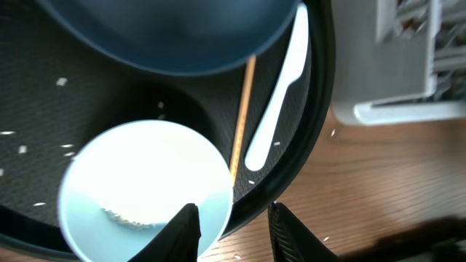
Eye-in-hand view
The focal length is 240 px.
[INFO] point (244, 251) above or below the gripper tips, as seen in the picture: below
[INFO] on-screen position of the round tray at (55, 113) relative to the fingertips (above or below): above
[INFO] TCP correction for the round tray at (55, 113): left 143 mm; up 3 mm
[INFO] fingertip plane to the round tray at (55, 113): 104 mm
